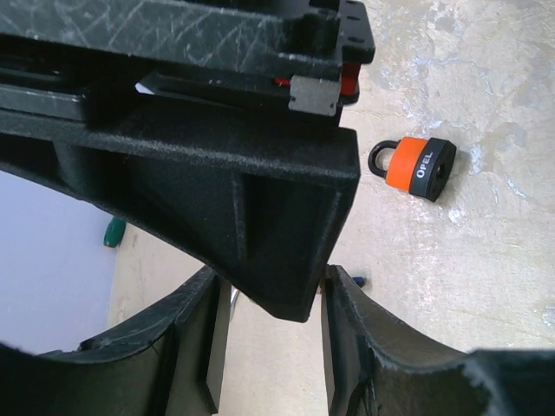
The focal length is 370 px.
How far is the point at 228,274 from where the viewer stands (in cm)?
11.7

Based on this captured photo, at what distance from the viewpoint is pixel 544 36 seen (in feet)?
0.826

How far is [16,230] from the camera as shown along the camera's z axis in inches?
23.34

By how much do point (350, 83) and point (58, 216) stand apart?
67.4cm

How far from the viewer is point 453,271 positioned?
0.261 meters

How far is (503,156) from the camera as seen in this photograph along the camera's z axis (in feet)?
0.832

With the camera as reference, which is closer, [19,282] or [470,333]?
[470,333]

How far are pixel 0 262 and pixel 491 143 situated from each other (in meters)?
0.659

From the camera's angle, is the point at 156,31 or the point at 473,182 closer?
the point at 156,31

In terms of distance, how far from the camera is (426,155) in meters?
0.271

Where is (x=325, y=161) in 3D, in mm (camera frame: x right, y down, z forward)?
(10, -9, 74)

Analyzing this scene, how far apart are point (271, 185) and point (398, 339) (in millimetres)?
46

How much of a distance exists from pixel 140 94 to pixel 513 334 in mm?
253

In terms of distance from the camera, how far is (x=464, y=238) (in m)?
0.261

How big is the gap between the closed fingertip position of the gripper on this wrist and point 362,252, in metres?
0.186

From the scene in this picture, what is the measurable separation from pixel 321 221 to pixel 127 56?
0.056m

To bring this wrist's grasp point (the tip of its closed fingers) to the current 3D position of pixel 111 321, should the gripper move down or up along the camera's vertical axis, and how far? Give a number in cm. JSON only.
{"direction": "down", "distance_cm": 16.5}

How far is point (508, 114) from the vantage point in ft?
0.845

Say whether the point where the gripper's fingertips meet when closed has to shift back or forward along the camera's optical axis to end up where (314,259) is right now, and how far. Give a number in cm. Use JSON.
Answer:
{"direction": "back", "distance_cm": 4.5}

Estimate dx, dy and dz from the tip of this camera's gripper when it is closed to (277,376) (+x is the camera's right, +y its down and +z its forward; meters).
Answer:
(0.001, 0.136, 0.207)

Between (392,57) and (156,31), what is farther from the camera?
(392,57)

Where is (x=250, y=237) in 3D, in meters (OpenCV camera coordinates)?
(-0.007, 0.008, 0.104)

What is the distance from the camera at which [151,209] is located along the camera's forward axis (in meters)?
0.101

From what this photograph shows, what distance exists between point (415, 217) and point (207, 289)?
0.224 m

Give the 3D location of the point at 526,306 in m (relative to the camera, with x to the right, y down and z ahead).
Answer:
(0.158, 0.062, 0.224)

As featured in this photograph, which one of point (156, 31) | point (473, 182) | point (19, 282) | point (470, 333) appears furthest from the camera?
point (19, 282)

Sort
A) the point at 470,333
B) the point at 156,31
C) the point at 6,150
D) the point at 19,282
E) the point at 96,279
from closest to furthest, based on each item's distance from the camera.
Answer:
the point at 156,31 → the point at 6,150 → the point at 470,333 → the point at 19,282 → the point at 96,279
